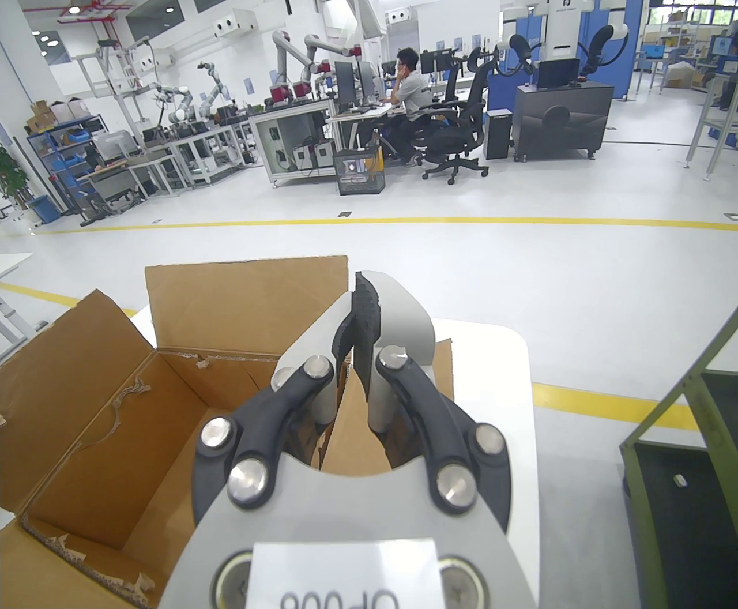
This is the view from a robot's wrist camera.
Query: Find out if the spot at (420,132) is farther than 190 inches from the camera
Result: No.
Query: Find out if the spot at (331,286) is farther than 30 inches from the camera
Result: No.
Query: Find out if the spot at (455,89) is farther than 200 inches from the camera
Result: No.
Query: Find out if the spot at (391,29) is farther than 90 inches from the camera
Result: Yes.
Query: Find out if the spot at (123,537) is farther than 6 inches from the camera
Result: Yes.
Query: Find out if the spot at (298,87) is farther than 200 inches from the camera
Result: No.
